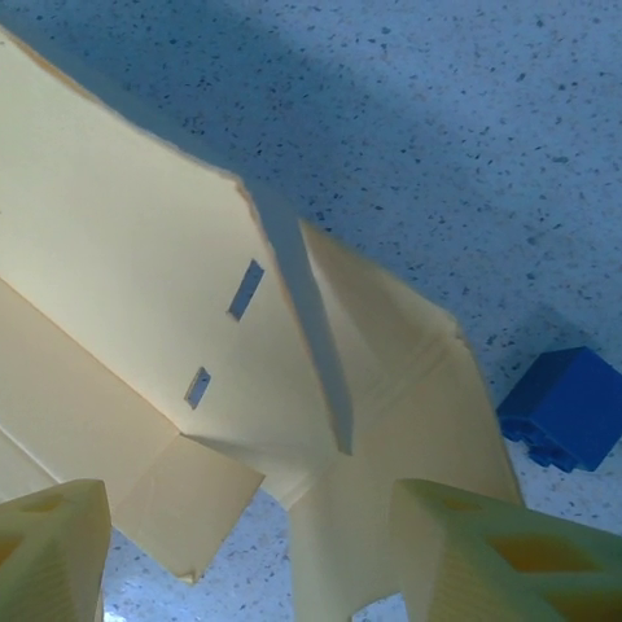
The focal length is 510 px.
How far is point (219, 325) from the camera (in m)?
0.14
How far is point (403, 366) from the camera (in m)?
0.12
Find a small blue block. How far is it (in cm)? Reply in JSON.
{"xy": [574, 408], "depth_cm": 19.7}
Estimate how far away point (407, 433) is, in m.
0.12
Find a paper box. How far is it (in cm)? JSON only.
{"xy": [84, 259], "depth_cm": 15.5}
